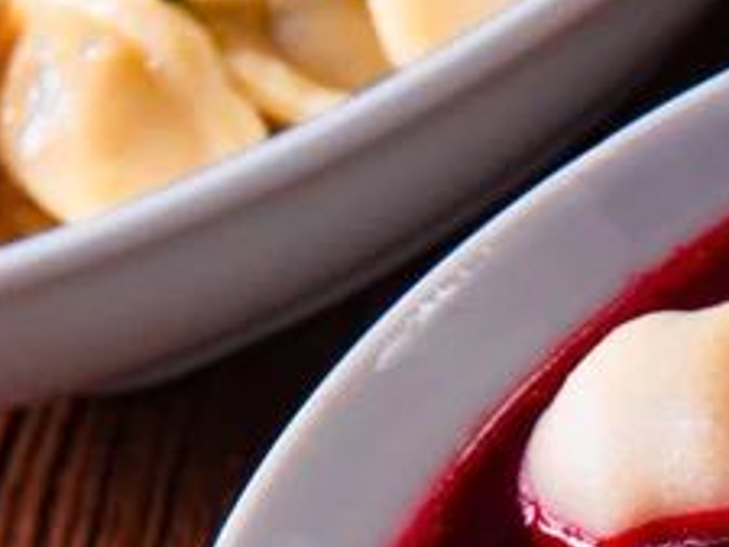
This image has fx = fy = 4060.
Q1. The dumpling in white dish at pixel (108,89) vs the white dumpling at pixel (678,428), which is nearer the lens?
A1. white dumpling

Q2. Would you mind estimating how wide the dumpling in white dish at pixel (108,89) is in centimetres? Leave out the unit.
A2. 2.4

